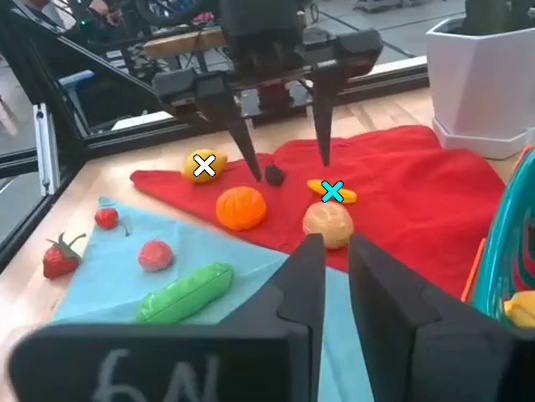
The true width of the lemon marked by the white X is 5.6 cm.
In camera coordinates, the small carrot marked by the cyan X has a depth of 40.5 cm.
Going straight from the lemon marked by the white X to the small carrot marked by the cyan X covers 17.7 cm.
